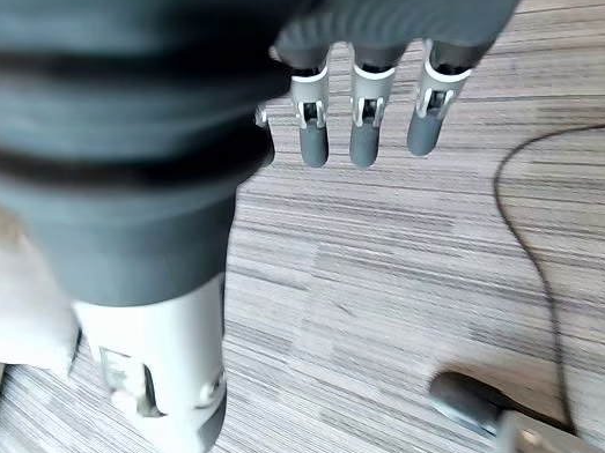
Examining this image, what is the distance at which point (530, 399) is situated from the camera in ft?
1.699

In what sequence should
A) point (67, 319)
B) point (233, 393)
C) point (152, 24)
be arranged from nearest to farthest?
point (152, 24), point (233, 393), point (67, 319)

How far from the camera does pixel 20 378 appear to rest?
1021 mm

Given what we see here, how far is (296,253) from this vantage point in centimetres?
74.0

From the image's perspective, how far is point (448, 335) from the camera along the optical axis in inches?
22.92

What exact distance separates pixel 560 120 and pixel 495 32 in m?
0.622

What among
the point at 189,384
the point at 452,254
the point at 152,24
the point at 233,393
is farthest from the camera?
the point at 233,393

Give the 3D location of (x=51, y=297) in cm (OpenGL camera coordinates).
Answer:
(-61.3, -17.4, -88.1)

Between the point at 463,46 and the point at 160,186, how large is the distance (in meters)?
0.085

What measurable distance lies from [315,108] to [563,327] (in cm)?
54.7

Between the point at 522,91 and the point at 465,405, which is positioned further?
the point at 522,91

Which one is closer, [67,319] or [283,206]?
[283,206]

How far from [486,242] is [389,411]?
1.036ft

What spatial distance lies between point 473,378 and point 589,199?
0.312 m

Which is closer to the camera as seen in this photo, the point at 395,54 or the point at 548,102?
the point at 395,54

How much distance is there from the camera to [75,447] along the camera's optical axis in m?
0.859

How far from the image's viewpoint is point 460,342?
22.52 inches

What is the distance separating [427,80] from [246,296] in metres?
0.680

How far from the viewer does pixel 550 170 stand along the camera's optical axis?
57.4 centimetres

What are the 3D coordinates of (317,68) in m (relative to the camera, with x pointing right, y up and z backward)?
(0.005, 0.055, -0.130)

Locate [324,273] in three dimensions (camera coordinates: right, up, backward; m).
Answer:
(0.043, -0.091, -0.702)

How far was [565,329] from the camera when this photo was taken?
52.0 cm

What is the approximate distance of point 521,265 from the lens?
56.2cm
